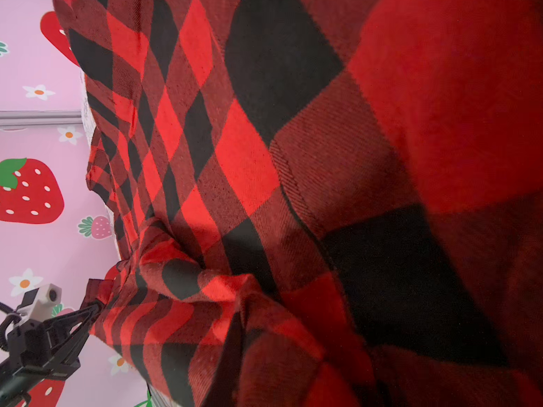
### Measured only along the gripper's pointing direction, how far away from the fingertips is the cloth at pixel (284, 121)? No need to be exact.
Along where the gripper points, the separation between its tips and the cloth is 20mm.

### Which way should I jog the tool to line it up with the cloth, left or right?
From the hand's current position, the cloth is to the right.

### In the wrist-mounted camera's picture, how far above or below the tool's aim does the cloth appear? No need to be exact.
The TCP, moving up or down in the tool frame to center on the cloth, needs to go 72mm up.

